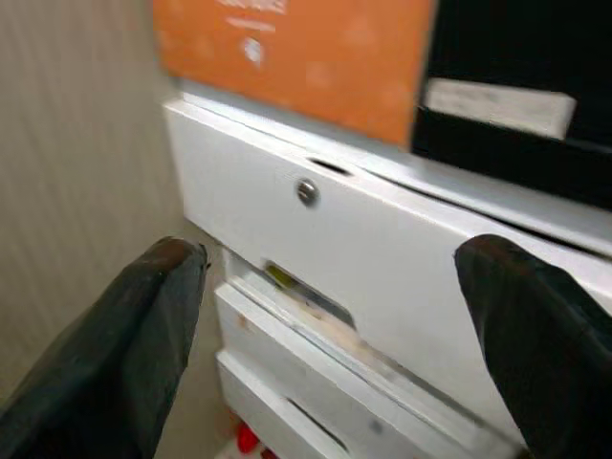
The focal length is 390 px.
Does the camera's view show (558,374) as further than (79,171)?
No

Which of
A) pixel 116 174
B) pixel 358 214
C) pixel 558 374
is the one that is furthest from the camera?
pixel 116 174

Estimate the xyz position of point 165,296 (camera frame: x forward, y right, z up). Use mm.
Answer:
(73, -26, -13)

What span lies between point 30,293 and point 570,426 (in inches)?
16.70

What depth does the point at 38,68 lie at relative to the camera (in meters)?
0.29

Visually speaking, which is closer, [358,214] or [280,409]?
[358,214]

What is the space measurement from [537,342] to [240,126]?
0.31 metres

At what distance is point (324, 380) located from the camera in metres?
0.44

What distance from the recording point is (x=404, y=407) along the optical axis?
38.4cm

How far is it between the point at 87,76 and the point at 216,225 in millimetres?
180

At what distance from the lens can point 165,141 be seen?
386 millimetres

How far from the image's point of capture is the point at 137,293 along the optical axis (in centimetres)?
6.7

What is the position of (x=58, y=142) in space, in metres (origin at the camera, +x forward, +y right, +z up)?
(0.325, -0.204, 0.070)

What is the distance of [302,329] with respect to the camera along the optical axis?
1.523 ft

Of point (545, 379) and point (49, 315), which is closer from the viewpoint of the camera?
point (545, 379)

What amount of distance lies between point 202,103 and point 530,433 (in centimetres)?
36.7

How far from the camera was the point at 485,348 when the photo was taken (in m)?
0.09

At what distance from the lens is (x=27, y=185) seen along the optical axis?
0.33 meters

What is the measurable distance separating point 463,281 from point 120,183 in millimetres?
353

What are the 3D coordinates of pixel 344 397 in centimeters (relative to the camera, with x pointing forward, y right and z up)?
(42.3, 4.2, -18.5)

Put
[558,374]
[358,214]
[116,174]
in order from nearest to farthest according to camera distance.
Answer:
[558,374] < [358,214] < [116,174]

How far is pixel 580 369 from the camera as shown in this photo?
6.1 cm

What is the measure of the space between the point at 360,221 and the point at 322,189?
36 mm
